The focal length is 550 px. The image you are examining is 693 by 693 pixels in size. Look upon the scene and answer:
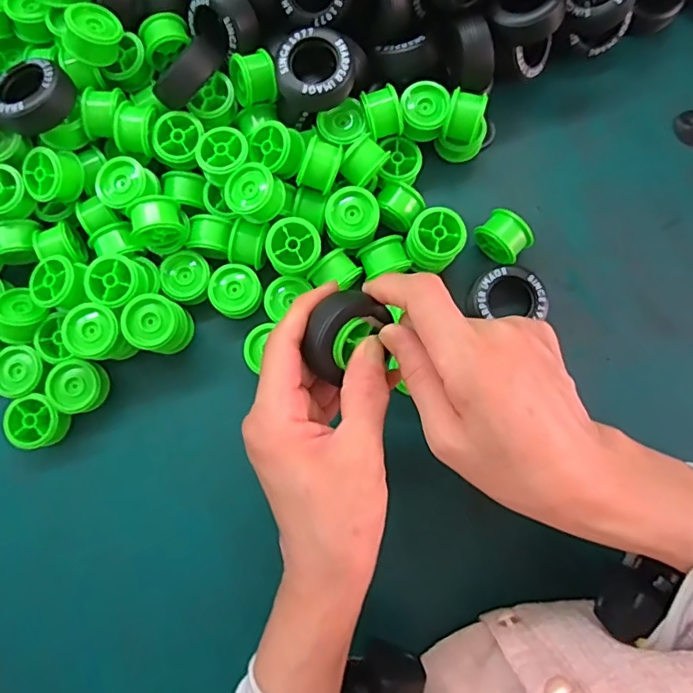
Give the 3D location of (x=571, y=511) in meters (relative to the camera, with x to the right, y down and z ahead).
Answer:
(0.099, 0.071, 0.254)

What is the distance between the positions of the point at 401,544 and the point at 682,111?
1.222 ft

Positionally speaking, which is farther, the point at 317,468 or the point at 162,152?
the point at 162,152

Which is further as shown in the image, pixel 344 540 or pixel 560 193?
pixel 560 193

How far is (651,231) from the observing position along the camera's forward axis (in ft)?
1.287

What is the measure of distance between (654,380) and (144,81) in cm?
40.9

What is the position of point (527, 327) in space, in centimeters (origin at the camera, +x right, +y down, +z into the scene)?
(8.5, -1.0, 26.2)

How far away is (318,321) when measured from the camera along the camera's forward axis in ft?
0.917

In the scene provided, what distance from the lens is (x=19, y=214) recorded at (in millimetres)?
351

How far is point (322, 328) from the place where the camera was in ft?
0.911

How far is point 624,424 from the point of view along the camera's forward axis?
394 millimetres

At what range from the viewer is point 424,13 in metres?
0.346

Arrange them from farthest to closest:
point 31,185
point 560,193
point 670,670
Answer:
point 560,193 > point 31,185 > point 670,670

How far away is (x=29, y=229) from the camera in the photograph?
1.153ft

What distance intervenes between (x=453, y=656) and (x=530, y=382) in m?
0.188

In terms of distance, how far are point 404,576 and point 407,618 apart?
0.024 meters

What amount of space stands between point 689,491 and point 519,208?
0.694 ft

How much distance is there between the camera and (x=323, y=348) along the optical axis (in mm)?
277

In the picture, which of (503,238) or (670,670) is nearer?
(670,670)

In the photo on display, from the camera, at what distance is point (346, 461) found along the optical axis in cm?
25.9

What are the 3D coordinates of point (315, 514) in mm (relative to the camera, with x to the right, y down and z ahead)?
(-15, 75, 256)

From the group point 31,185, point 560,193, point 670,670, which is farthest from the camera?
point 560,193

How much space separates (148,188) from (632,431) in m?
0.367
